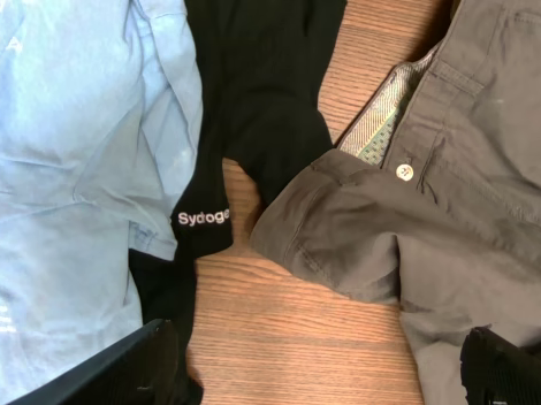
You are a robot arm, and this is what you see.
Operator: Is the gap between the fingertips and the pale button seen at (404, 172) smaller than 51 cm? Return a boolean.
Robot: True
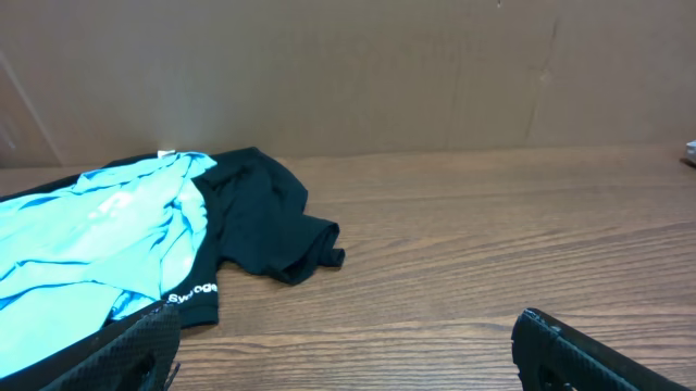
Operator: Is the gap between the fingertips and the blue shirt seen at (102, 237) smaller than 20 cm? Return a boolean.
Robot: False
